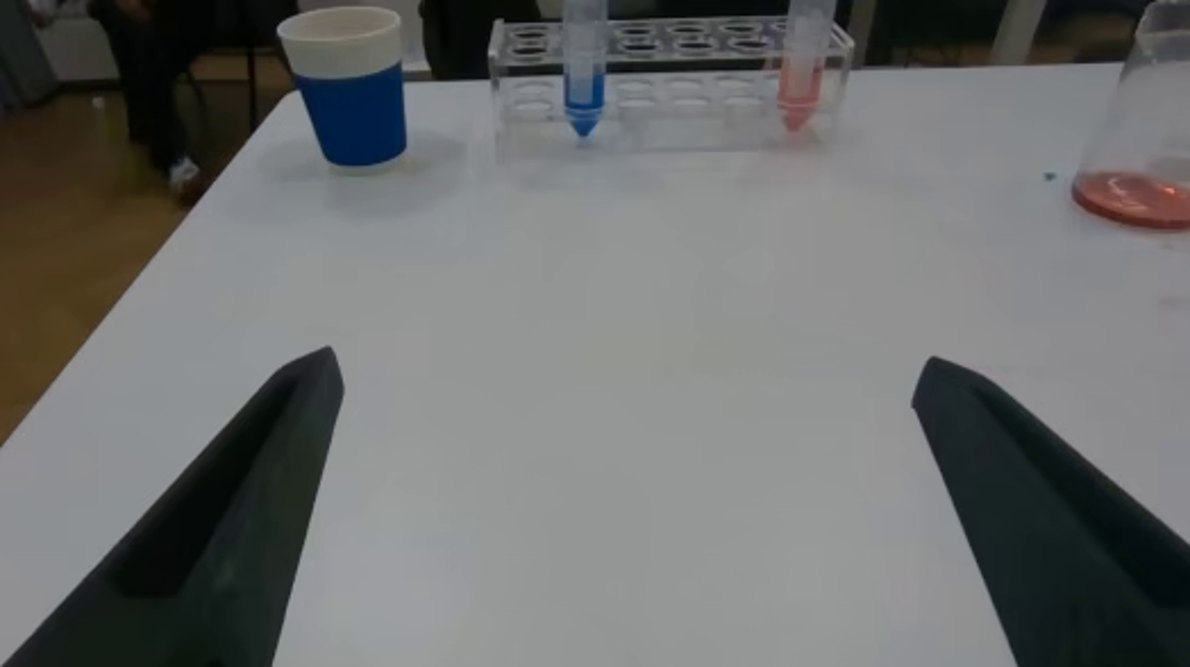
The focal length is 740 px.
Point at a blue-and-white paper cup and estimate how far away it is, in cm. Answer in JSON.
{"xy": [341, 41], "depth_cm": 43.5}
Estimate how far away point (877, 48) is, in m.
2.723
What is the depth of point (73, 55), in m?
2.727
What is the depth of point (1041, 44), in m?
2.817
